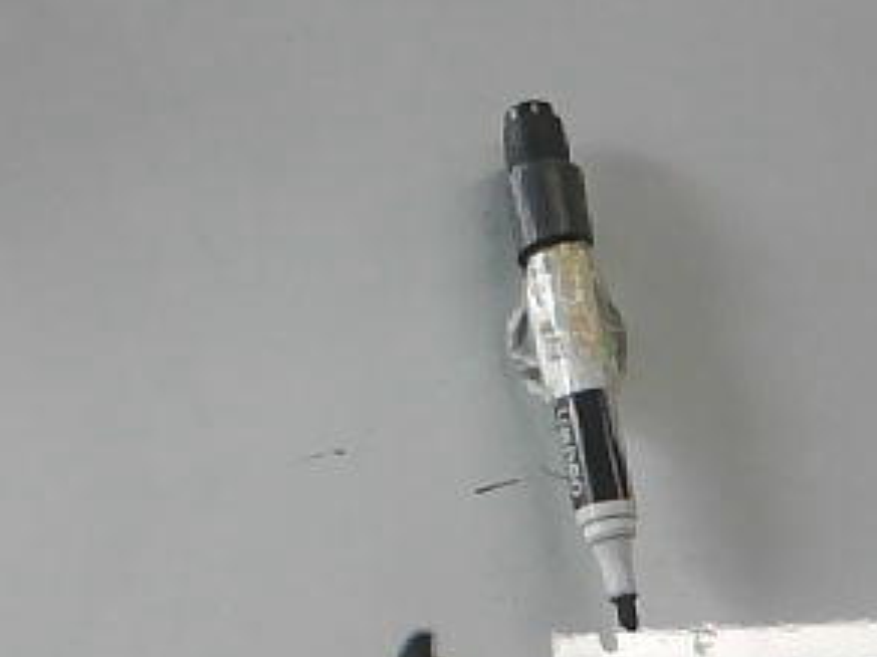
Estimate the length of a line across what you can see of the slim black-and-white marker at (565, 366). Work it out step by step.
True span ≈ 2.7 cm
Edges: (517, 369), (626, 363)
Apparent span = √((626 − 517)² + (369 − 363)²) = 109 px
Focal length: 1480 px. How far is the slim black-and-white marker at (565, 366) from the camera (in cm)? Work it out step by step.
Distance = focal length × true span / apparent span = 1480 × 2.7 / 109 = 36.7 cm
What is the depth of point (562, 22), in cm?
40.4
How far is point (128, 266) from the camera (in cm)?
39.3
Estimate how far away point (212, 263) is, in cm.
39.3
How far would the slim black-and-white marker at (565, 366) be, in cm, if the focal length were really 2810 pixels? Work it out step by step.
Distance = focal length × true span / apparent span = 2810 × 2.7 / 109 = 69.6 cm
